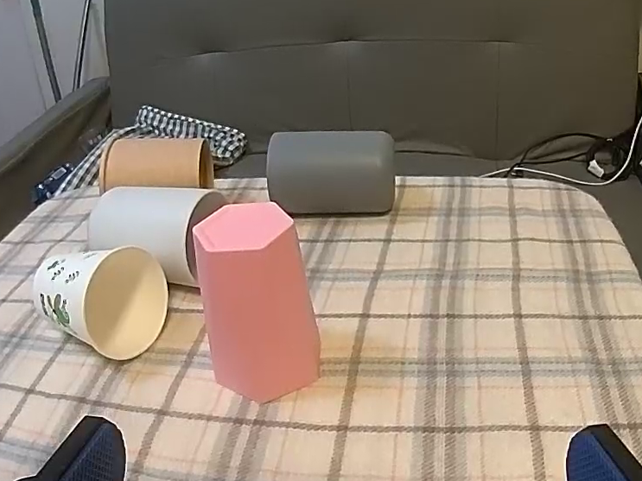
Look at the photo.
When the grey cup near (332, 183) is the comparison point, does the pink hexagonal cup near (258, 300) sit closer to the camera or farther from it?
closer
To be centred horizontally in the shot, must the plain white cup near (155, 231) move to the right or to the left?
right
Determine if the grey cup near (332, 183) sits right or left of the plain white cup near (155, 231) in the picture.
right
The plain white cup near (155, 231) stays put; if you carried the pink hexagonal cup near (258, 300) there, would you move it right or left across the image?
left
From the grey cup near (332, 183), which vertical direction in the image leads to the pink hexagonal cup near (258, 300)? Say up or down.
down
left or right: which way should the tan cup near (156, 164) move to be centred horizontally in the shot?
right
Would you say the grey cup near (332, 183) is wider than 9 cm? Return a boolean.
false
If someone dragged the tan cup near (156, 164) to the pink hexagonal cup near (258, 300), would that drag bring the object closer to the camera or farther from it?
closer
